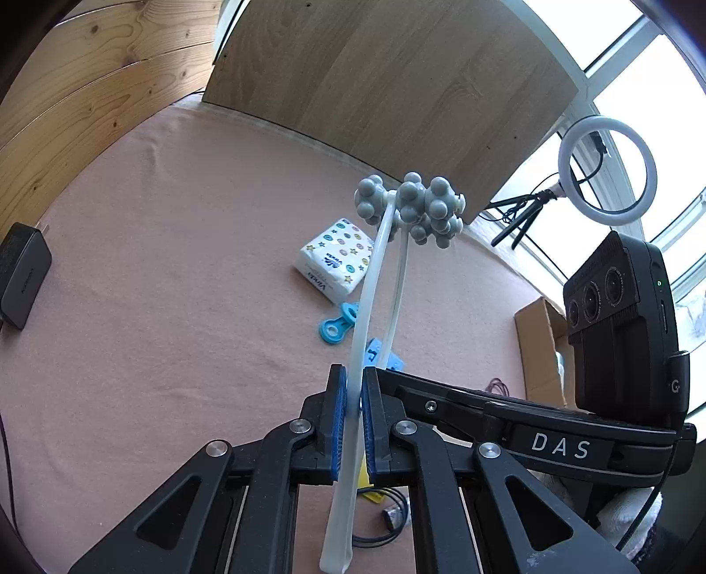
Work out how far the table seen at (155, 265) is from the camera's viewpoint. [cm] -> 16.3cm
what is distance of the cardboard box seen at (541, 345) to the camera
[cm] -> 34.0cm
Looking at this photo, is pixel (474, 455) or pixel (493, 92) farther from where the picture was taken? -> Pixel (493, 92)
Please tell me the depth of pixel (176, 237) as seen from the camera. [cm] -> 18.3cm
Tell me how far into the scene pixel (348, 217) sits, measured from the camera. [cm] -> 30.7cm
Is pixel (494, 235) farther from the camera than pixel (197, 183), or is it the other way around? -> Pixel (494, 235)
